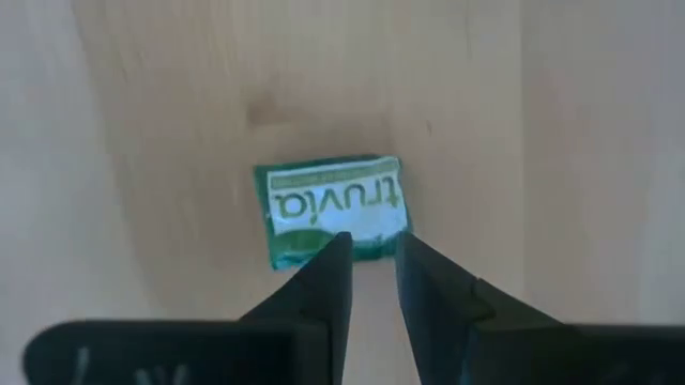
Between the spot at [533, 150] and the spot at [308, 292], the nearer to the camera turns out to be the spot at [308, 292].
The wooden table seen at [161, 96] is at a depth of 0.111 m.
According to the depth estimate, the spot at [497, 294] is 0.065 m from the camera.
